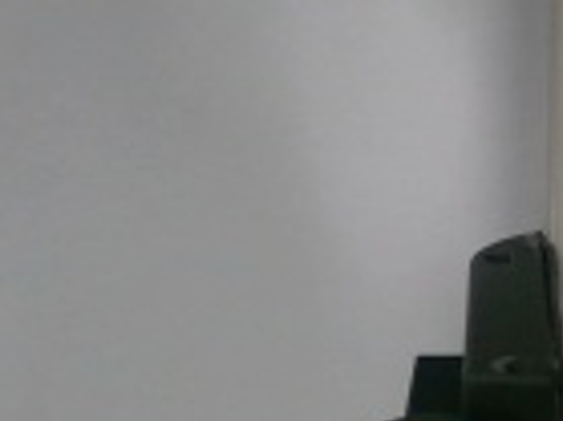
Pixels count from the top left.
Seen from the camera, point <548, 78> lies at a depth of 12 centimetres.
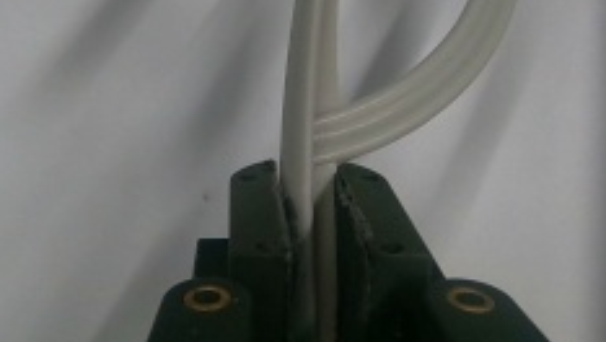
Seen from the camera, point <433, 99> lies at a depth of 11 centimetres.
